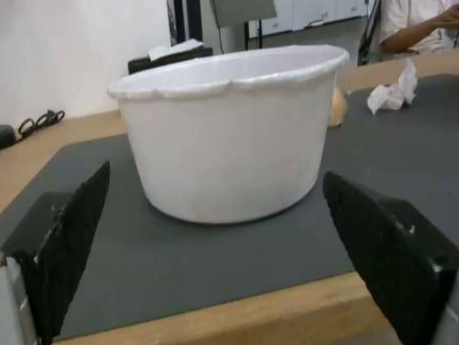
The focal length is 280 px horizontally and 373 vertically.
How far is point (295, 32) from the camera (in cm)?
266.9
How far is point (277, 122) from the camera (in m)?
0.198
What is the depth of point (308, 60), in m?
0.298
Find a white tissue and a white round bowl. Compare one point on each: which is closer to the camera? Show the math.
White tissue: pixel (390, 97), depth ≈ 41.3 cm
White round bowl: pixel (227, 129), depth ≈ 19.5 cm
Depths: 19.5 < 41.3
Closer to the camera: white round bowl
